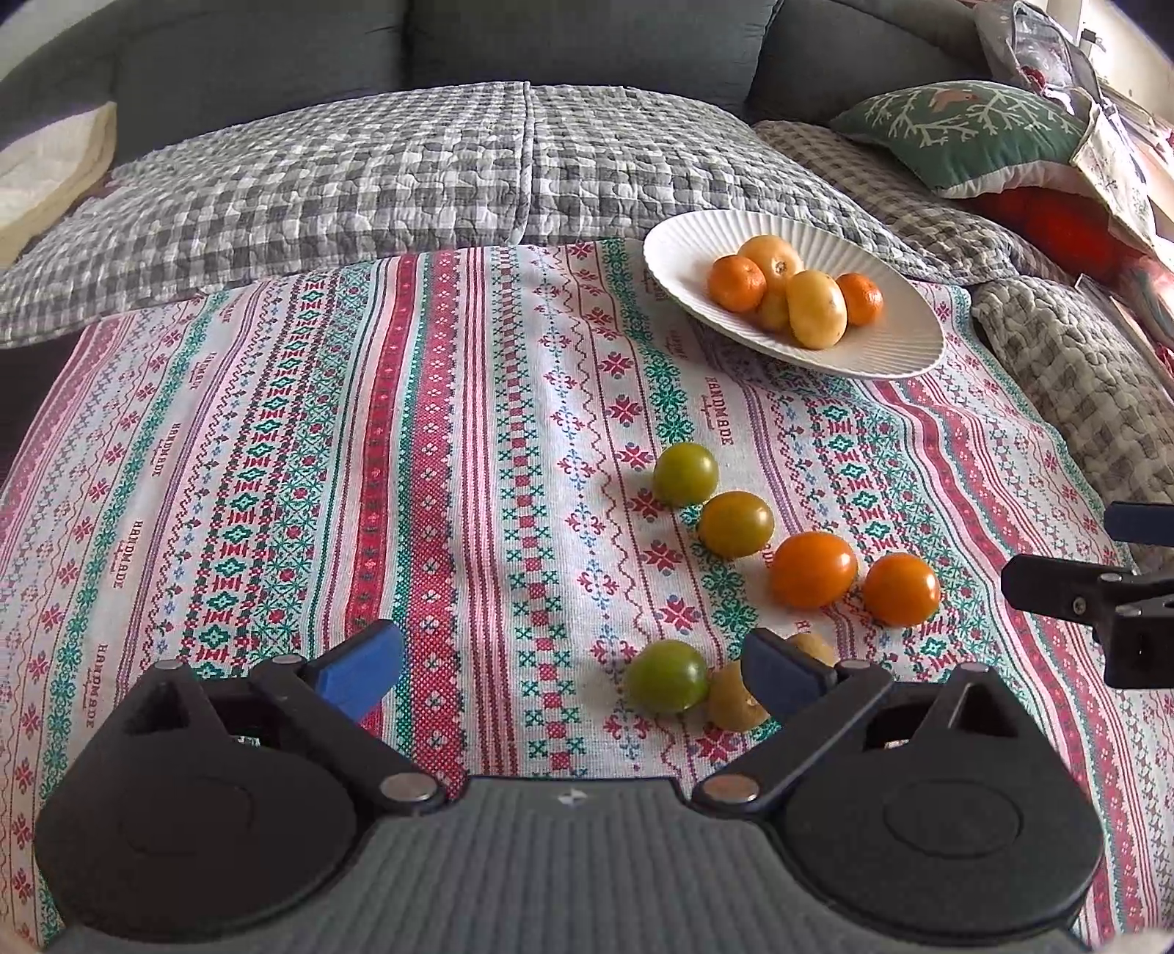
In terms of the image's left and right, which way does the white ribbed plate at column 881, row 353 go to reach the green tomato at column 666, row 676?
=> left
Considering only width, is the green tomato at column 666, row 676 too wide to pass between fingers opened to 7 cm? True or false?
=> false
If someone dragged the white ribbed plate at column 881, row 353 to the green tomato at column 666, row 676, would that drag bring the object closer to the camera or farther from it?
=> closer
